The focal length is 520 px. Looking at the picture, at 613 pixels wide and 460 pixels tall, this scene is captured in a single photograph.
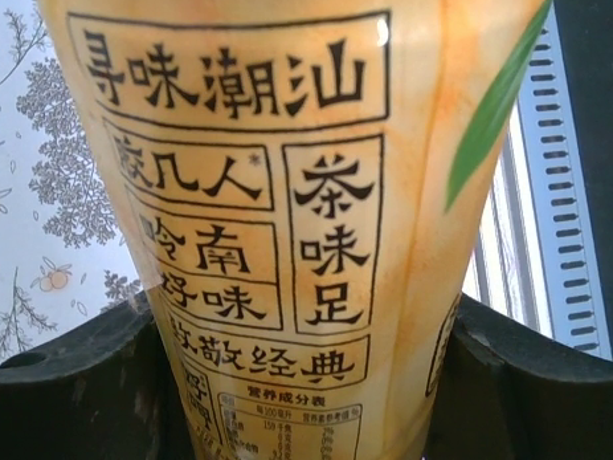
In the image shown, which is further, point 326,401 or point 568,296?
point 568,296

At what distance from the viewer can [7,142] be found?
12.14 inches

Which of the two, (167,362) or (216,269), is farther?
(167,362)

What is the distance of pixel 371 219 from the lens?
0.062m

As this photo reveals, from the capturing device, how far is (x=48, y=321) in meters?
0.308

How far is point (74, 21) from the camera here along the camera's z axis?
0.052 m

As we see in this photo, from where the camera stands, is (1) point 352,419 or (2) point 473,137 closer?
(2) point 473,137

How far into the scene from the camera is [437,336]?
8.6 cm

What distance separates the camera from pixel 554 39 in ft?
1.188

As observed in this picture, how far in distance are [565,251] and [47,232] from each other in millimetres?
337

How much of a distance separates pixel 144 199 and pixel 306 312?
0.083 feet

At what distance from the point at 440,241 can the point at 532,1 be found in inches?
1.22

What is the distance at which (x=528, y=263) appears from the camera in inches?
13.85

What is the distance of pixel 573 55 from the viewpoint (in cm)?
36.4

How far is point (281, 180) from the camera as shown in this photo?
0.057m

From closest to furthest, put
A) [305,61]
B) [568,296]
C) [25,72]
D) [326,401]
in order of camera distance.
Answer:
[305,61] < [326,401] < [25,72] < [568,296]

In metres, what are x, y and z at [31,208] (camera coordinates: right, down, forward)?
(-0.166, -0.013, 0.309)

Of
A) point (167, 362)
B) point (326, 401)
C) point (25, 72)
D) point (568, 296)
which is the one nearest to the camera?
point (326, 401)

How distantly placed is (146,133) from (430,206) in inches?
1.37

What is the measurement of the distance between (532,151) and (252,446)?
0.329m

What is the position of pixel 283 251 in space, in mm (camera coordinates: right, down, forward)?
(-3, 2, 63)

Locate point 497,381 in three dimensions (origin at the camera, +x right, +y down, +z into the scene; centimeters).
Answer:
(2.7, 2.2, 7.6)

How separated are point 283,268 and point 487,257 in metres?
0.310
